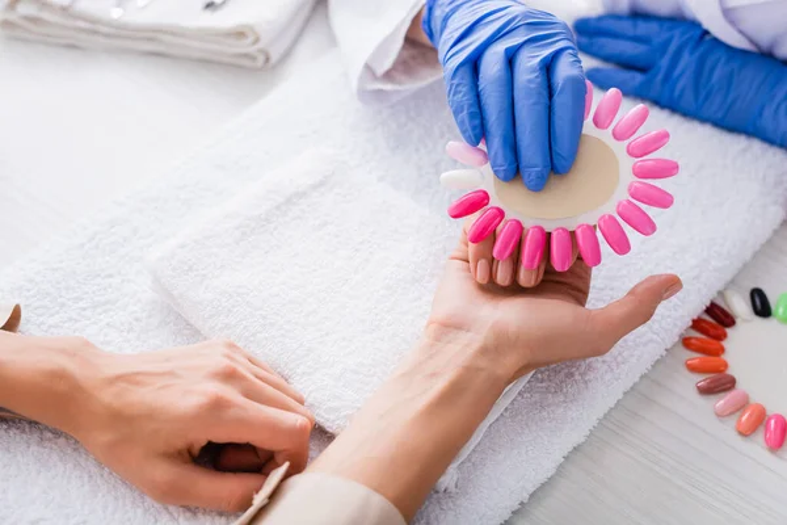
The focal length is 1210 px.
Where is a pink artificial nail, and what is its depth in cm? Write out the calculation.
Pixel: (651, 194)
Opposite edges: (628, 187), (673, 202)
Size in the image = sqrt((673 - 628)^2 + (202 - 187)^2) = 47 px
Physical size ≈ 3.0 cm
Depth = focal length * physical size / size in the image = 1210 * 3.0 / 47 = 77.2 cm
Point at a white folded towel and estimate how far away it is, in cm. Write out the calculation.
Pixel: (315, 278)
Opposite edges: (186, 229), (525, 378)
Size in the image = sqrt((525 - 186)^2 + (378 - 229)^2) = 370 px
Physical size ≈ 26.2 cm
Depth = focal length * physical size / size in the image = 1210 * 26.2 / 370 = 85.7 cm
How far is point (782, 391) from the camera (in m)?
0.848
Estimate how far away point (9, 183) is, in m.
0.994
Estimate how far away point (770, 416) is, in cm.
83.6
